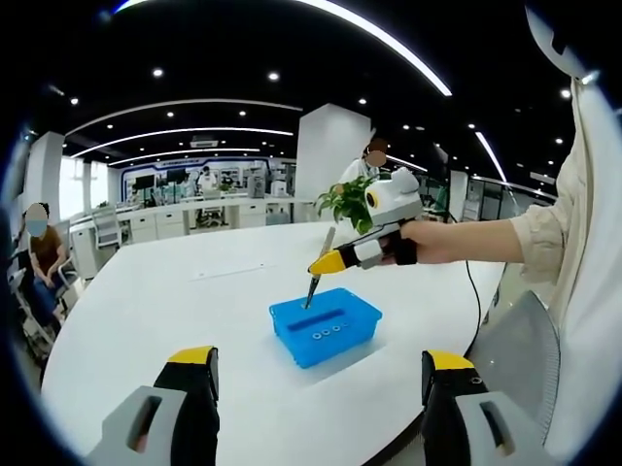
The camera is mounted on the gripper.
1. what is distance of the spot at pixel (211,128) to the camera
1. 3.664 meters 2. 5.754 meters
1
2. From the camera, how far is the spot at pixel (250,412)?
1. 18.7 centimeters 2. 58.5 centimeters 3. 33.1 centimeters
1
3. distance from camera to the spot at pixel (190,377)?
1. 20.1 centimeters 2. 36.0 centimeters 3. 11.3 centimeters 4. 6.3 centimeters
4
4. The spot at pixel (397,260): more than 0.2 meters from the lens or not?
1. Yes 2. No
1
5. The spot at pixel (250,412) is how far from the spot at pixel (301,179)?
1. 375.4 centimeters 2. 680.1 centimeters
1
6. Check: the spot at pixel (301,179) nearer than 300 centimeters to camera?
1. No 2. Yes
1
